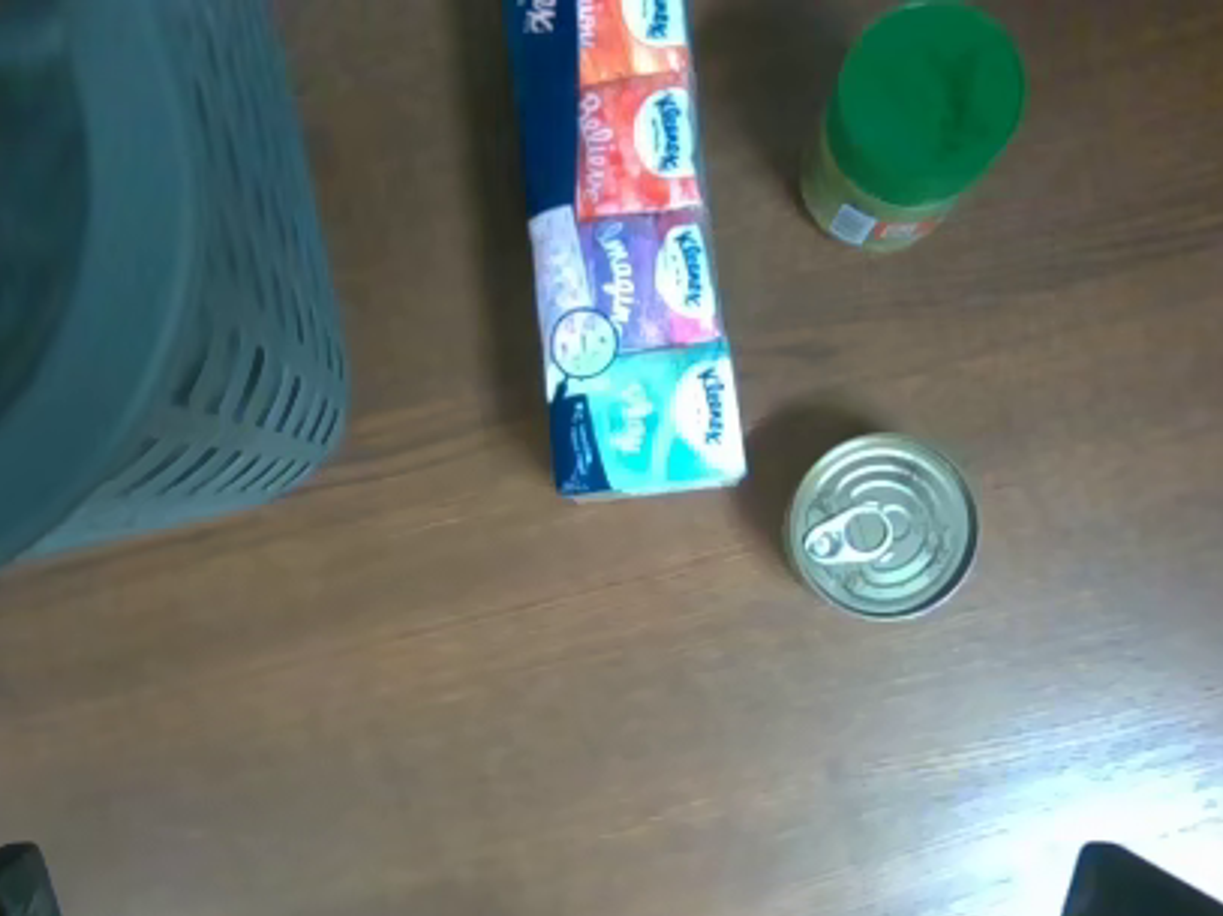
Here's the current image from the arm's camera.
Question: Cutting the photo along a vertical line between the tissue pack and the green-lidded jar, which half, right or left, would the tissue pack end up in?
Answer: left

Question: To drag the tissue pack away from the green-lidded jar, should I pull it rightward in the picture?
Answer: no

